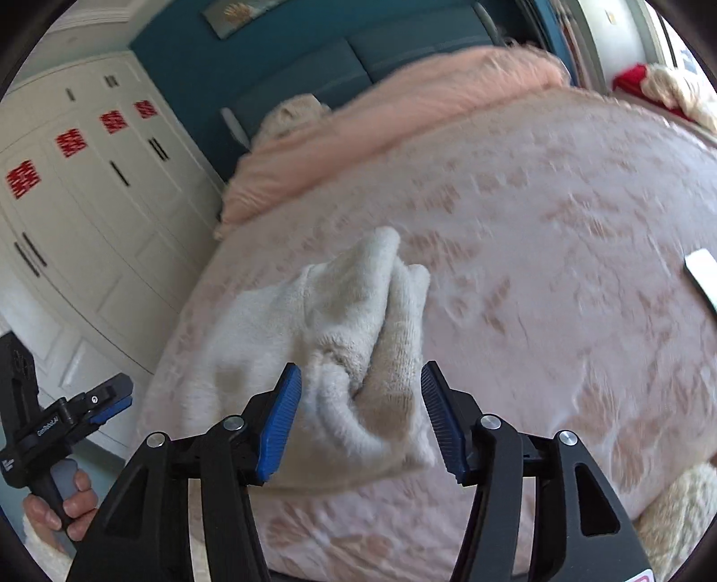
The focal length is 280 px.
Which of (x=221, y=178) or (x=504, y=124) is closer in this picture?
(x=504, y=124)

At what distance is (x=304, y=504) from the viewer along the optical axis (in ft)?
0.750

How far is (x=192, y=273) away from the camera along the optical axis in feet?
4.895

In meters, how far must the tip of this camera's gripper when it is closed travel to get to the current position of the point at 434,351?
0.182

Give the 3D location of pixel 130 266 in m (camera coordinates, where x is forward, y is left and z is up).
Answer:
(1.058, 1.182, 0.180)

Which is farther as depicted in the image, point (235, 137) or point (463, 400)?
point (235, 137)

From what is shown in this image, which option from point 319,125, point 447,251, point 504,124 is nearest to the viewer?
point 447,251

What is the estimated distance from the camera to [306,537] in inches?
7.96

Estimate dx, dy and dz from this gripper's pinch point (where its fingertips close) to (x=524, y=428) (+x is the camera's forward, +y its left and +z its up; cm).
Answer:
(6.2, -14.1, -7.3)

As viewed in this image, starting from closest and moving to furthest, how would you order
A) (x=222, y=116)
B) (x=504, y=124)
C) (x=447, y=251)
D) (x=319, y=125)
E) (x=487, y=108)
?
(x=447, y=251) → (x=504, y=124) → (x=487, y=108) → (x=319, y=125) → (x=222, y=116)

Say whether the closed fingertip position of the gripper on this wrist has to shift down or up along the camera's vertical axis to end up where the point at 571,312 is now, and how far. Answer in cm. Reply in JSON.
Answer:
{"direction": "up", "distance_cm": 2.5}

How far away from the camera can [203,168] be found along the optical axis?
1.772 meters

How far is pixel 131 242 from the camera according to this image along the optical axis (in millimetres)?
1085

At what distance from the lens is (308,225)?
69.9 centimetres

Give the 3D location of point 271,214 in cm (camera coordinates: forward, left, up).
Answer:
(94.3, 32.3, 31.8)

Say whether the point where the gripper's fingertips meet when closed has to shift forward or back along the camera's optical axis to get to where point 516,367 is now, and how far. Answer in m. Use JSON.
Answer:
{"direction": "forward", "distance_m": 0.103}

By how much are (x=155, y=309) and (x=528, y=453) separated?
5.144 ft

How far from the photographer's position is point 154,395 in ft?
1.658

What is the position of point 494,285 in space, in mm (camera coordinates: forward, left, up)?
(309, -163, 19)

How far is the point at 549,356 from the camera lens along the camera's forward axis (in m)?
0.220

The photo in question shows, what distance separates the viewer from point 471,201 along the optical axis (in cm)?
44.8

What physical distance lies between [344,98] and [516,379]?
1768 mm

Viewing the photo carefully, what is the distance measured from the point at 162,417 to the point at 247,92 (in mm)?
1929

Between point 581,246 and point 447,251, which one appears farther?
point 447,251

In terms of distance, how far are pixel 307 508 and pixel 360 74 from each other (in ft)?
6.405

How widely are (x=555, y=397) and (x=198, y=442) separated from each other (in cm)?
26.1

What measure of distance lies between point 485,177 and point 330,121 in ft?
2.510
